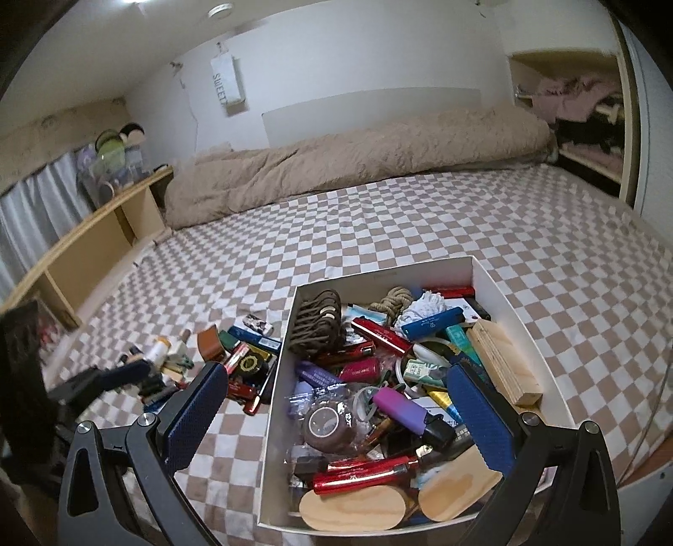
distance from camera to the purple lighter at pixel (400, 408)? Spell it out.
Twenty-one centimetres.
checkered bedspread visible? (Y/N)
Y.
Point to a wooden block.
(503, 361)
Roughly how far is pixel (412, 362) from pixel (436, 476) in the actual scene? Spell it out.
Twelve centimetres.
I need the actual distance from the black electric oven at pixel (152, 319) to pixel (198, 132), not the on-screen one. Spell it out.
No black electric oven in this image.
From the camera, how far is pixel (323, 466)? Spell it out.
Nineteen centimetres.
